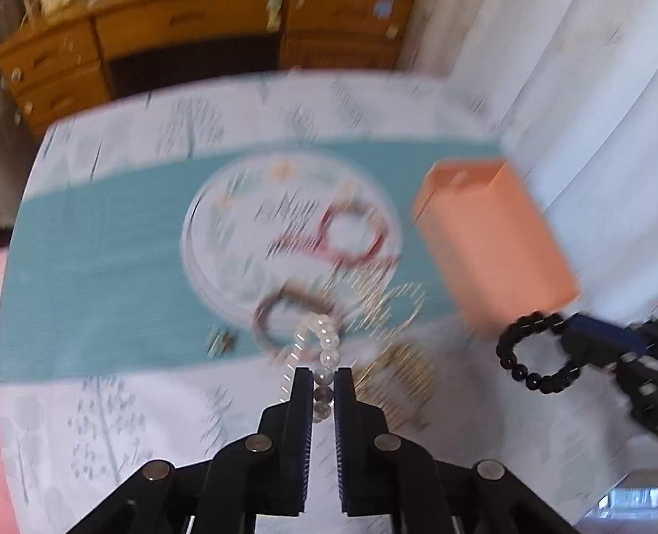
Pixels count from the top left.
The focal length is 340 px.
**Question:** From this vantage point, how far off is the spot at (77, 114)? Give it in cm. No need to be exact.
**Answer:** 72 centimetres

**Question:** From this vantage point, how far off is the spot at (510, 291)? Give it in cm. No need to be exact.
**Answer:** 31 centimetres

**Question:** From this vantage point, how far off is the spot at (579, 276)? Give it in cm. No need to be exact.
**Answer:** 46 centimetres

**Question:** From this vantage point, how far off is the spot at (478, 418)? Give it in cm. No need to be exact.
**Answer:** 25 centimetres

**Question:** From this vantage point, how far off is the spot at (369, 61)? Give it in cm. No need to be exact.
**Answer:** 86 centimetres

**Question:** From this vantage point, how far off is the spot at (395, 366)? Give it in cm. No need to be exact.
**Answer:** 26 centimetres

